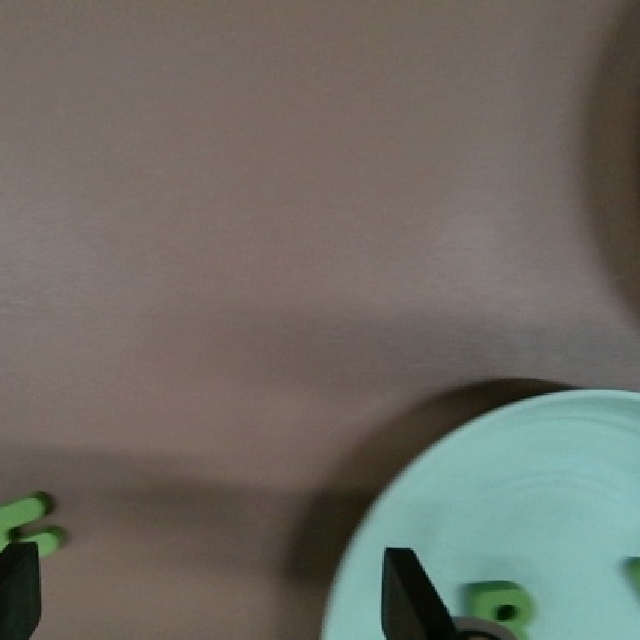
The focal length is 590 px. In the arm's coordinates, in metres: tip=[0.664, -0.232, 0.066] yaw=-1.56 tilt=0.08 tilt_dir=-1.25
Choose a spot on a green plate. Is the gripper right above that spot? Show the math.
Green plate: pixel (560, 487)
Going straight down, the gripper lands at: (209, 499)
Error right in the image ≈ 0.143 m
Error up in the image ≈ 0.001 m
Image right, in the arm's axes = (cos(yaw), sin(yaw)) = (cos(-1.56), sin(-1.56)) = (0.011, -1.000)
Image up, in the arm's axes = (-sin(yaw), cos(yaw)) = (1.000, 0.011)
Move = error right * image right + error up * image up = 0.143 * (0.011, -1.000) + 0.001 * (1.000, 0.011) = (0.003, -0.143) m
New position = tip + move = (0.664, -0.232) + (0.003, -0.143) = (0.667, -0.375) m
Length of the move = sqrt(0.003^2 + (-0.143)^2) = 0.143 m
Lined up (within 0.02 m)? 0.143 >= 0.02, so no
